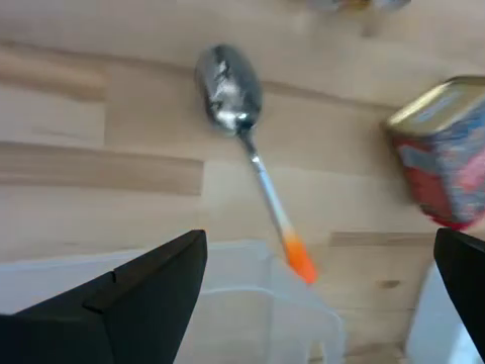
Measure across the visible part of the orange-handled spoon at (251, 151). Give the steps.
True span ≈ 14.9 cm
Opposite edges: (216, 45), (289, 265)
Span in the image = √((289 - 216)² + (265 - 45)²) = 232 px
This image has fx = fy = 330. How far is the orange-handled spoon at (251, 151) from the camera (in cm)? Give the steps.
Depth = focal length × true span / span in the image = 330 × 14.9 / 232 = 21.2 cm
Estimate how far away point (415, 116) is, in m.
0.213
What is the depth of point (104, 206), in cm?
18.1
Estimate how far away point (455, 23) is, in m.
0.221
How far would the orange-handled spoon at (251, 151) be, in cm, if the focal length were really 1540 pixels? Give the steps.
Depth = focal length × true span / span in the image = 1540 × 14.9 / 232 = 98.9 cm
